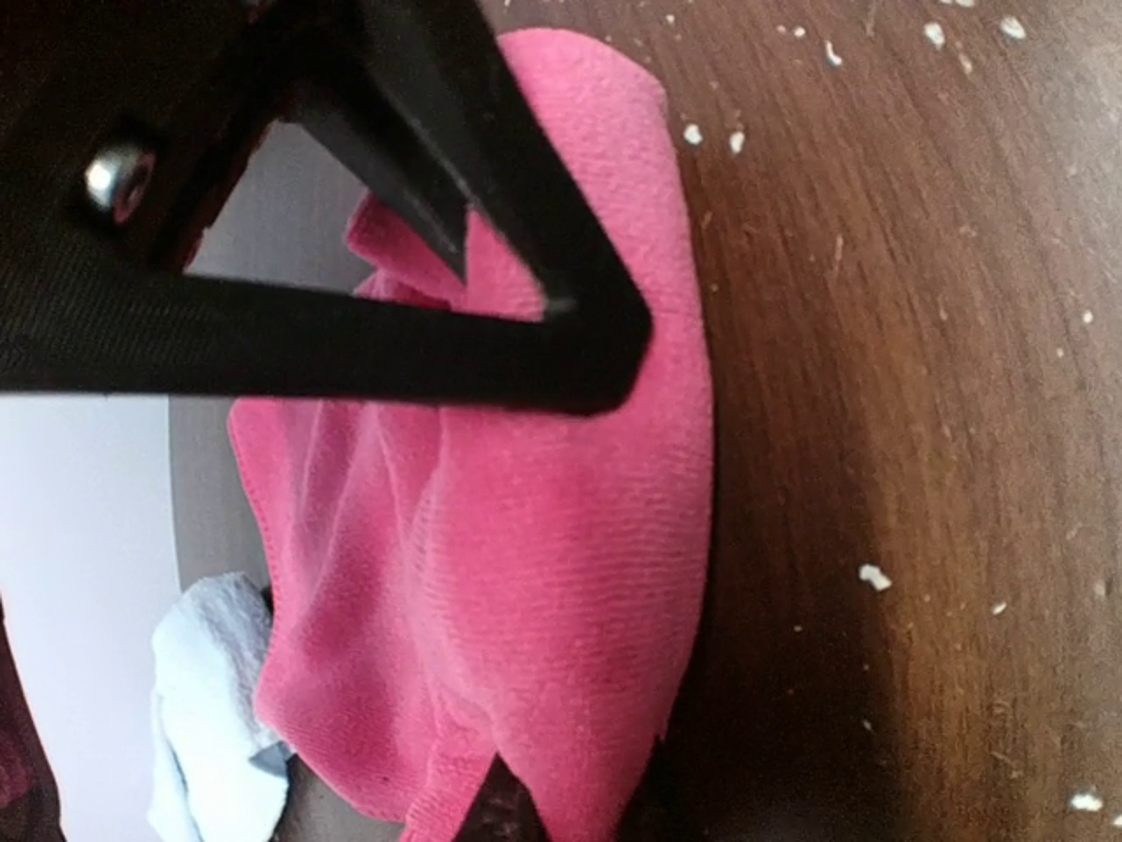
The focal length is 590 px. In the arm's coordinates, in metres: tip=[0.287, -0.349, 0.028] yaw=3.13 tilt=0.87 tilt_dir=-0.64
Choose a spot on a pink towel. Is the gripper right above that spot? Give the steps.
Pink towel: at (488, 570)
Going straight down, the gripper lands at: (642, 716)
Gap right in the image ≈ 0.009 m (as if seen from straight overhead; perspective puts the point's pixel left of the landing spot)
Gap up in the image ≈ 0.036 m
Image right, in the arm's axes = (cos(yaw), sin(yaw)) = (cos(3.13), sin(3.13)) = (-1.000, 0.012)
Image up, in the arm's axes = (-sin(yaw), cos(yaw)) = (-0.012, -1.000)
Move = gap right · image right + gap up · image up = 0.009 · (-1.000, 0.012) + 0.036 · (-0.012, -1.000) = (-0.009, -0.036) m
Goal = tip + move = (0.287, -0.349) + (-0.009, -0.036) = (0.278, -0.385) m
Distance to move = √((-0.009)² + (-0.036)²) = 0.037 m
Lined up (within 0.02 m)? 0.037 ≥ 0.02, so no
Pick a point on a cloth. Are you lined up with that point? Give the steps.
Cloth: at (220, 779)
Going straight down, the gripper lands at: (642, 716)
Gap right in the image ≈ -0.274 m
Gap up in the image ≈ -0.141 m
Image right, in the arm's axes = (cos(yaw), sin(yaw)) = (cos(3.13), sin(3.13)) = (-1.000, 0.012)
Image up, in the arm's axes = (-sin(yaw), cos(yaw)) = (-0.012, -1.000)
Move = gap right · image right + gap up · image up = -0.274 · (-1.000, 0.012) + (-0.141) · (-0.012, -1.000) = (0.276, 0.138) m
Goal = tip + move = (0.287, -0.349) + (0.276, 0.138) = (0.563, -0.211) m
Distance to move = √(0.276² + 0.138²) = 0.309 m
Lined up (within 0.02 m)? 0.309 ≥ 0.02, so no
